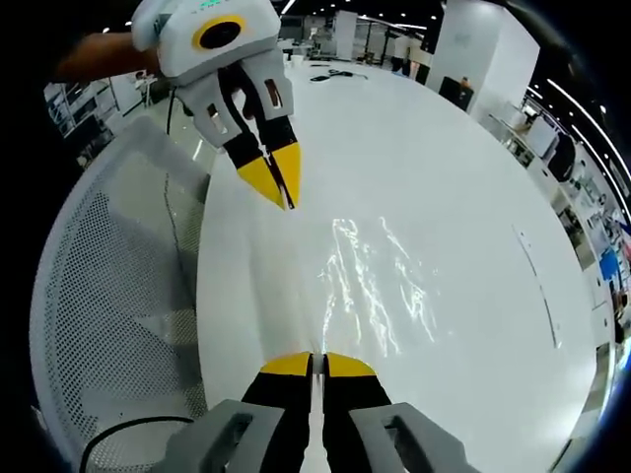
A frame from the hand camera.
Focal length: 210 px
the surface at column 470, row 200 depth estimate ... 12 inches
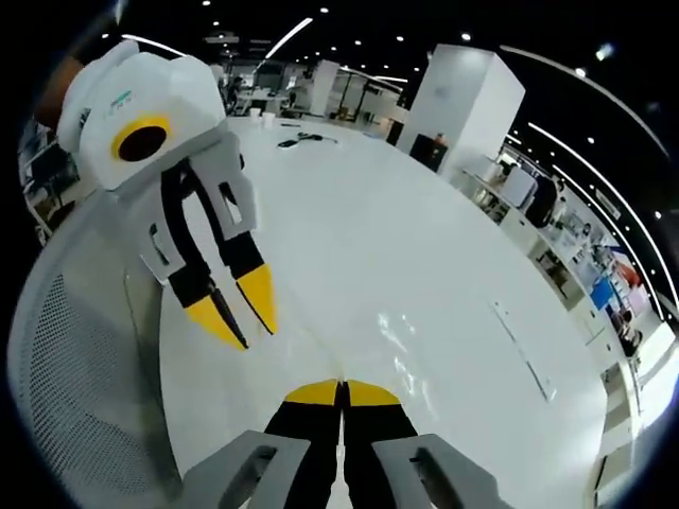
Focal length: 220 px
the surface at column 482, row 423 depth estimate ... 8 inches
